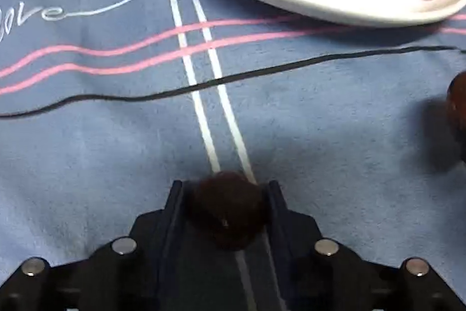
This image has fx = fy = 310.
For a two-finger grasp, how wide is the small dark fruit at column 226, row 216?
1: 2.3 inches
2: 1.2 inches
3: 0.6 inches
2
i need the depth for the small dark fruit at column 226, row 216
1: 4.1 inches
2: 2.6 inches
1
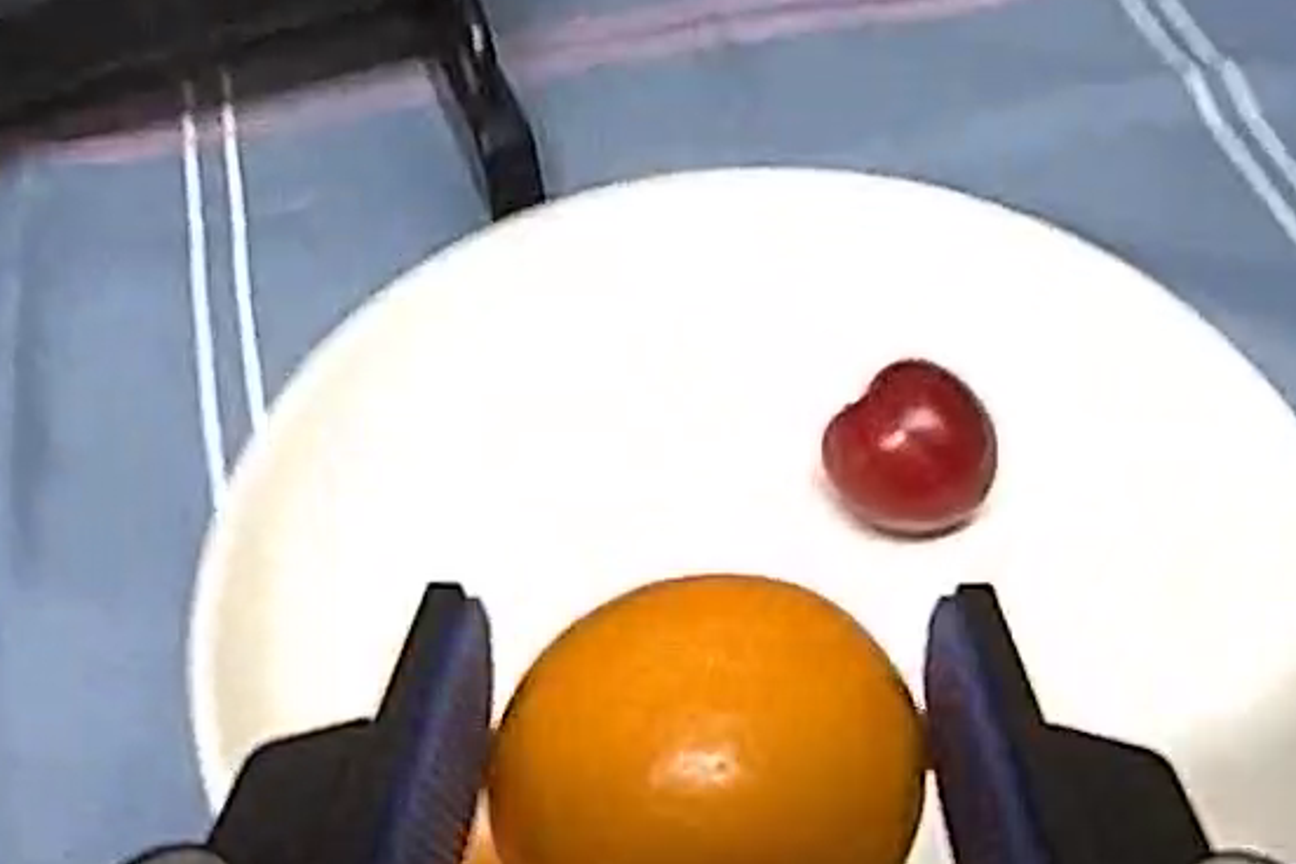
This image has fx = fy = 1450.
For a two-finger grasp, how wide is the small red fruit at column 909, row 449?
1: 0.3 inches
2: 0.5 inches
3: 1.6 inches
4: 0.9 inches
3
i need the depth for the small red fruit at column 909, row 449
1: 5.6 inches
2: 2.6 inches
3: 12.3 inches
3
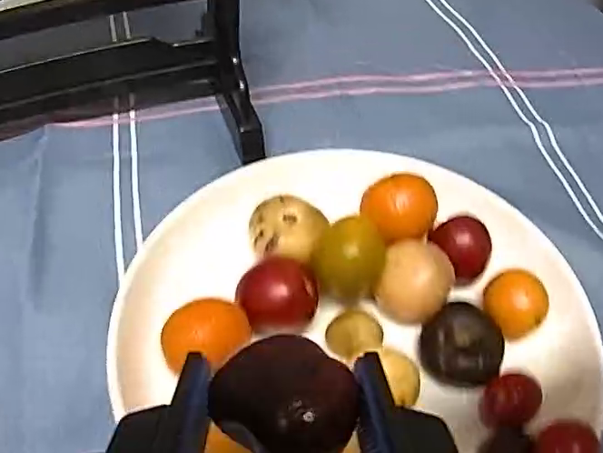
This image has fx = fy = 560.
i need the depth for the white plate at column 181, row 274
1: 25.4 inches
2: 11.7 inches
2
